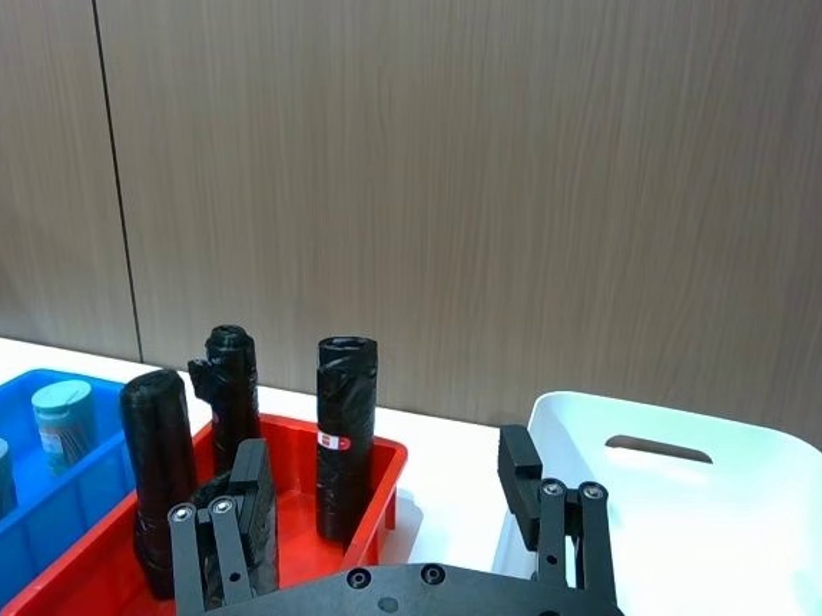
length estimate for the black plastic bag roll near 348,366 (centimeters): 16.2
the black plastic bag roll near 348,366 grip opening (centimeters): 4.1
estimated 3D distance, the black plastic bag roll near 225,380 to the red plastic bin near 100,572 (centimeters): 15.0
